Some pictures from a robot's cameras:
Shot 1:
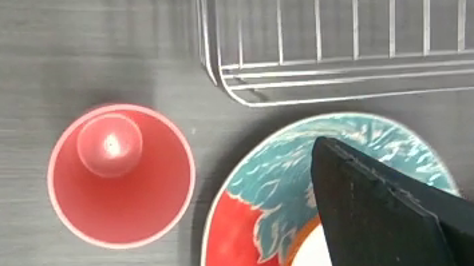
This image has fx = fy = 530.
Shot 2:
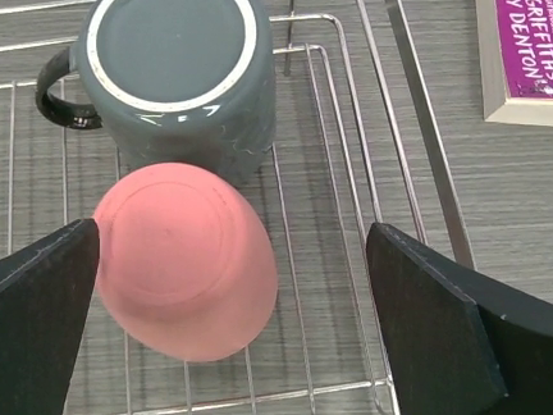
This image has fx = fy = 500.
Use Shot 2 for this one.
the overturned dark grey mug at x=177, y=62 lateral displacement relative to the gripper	Left by 23 millimetres.
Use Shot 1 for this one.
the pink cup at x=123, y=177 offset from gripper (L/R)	Left by 28 millimetres.
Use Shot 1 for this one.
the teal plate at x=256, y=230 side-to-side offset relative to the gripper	Right by 69 millimetres.
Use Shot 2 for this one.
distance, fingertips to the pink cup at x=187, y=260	17 millimetres.
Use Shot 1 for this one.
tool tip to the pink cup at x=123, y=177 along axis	105 millimetres.
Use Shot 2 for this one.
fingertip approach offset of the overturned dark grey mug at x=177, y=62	83 millimetres.
